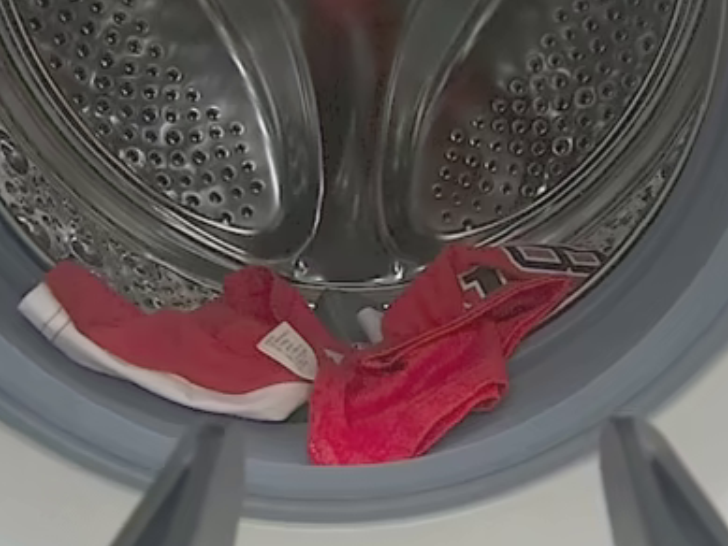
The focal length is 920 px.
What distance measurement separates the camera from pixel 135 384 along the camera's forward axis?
0.33 m

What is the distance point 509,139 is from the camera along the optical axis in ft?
1.89

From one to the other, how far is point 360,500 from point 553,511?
71 mm

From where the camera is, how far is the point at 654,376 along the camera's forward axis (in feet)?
0.98

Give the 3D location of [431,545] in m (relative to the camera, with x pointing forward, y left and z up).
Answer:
(0.333, -0.025, -0.101)

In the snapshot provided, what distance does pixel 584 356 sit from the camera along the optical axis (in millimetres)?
316

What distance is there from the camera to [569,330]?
33.4 centimetres

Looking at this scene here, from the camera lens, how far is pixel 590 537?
0.33 metres

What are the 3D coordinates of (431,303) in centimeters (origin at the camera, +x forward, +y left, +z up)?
(43.0, -3.2, -1.5)

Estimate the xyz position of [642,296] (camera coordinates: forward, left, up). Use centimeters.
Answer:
(30.9, -9.5, -0.8)

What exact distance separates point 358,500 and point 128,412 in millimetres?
85

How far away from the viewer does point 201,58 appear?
52.9 cm

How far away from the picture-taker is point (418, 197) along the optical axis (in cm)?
57.6

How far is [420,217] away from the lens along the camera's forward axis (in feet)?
1.90

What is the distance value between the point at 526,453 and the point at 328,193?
0.945 feet
